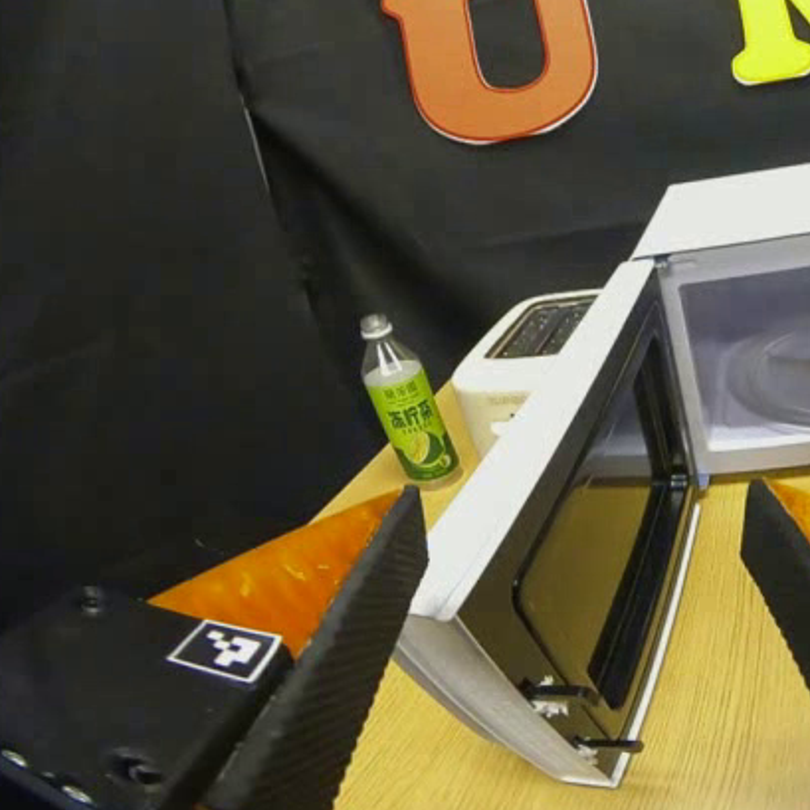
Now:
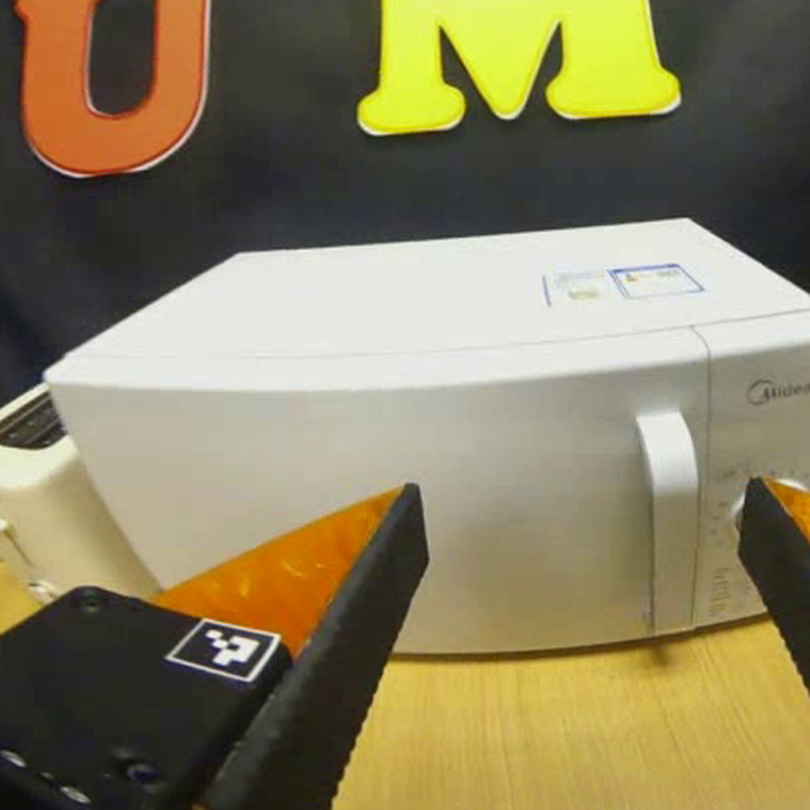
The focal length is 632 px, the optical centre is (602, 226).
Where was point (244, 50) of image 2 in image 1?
[624, 26]
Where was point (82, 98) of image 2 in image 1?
[475, 77]
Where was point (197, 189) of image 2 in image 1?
[587, 144]
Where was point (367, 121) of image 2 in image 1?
[740, 74]
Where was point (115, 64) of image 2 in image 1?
[502, 47]
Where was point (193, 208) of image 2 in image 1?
[599, 159]
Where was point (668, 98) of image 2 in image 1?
out of view
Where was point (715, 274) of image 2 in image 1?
out of view
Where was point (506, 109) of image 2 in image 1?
out of view
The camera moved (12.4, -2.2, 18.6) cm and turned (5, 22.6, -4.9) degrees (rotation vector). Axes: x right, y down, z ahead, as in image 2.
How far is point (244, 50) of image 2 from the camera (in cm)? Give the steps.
Match in image 1: (624, 26)
Lens distortion: too large to triangulate
Depth by eye: about 58.0 cm
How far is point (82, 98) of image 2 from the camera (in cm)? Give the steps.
Match in image 1: (475, 77)
Lens distortion: too large to triangulate
Depth by eye: about 51.6 cm
